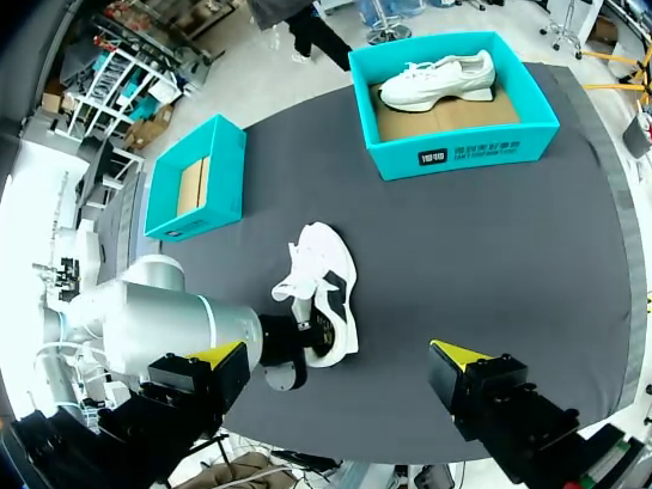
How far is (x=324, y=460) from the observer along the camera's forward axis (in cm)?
83.5

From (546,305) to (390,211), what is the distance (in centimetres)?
38.8

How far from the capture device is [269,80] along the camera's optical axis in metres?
1.954

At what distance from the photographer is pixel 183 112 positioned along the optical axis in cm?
259.7

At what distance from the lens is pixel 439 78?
1.351 ft

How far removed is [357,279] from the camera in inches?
20.34

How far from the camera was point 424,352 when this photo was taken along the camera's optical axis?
43.5 cm

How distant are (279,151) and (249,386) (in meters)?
0.659

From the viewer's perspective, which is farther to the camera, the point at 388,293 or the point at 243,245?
the point at 243,245

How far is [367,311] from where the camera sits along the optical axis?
1.627ft

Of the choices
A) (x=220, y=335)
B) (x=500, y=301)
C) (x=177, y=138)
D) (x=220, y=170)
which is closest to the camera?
(x=220, y=335)

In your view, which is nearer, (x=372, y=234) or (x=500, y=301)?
(x=500, y=301)

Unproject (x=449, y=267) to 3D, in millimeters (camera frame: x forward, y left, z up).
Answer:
(443, -237, -43)

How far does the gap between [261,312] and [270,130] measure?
1.708 ft

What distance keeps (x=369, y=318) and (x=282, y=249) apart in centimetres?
26.2

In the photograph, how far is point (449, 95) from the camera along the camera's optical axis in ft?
1.503

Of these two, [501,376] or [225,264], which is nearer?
[501,376]

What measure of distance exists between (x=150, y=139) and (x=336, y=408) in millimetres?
4042

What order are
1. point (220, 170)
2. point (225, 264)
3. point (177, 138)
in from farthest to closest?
point (177, 138) → point (225, 264) → point (220, 170)

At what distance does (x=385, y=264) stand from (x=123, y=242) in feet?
4.693

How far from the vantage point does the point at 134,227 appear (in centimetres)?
111.5

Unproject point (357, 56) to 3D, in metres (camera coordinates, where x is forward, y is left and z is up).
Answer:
(0.468, -0.066, 0.443)

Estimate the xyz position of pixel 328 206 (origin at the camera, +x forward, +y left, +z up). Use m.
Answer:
(0.570, -0.005, 0.087)
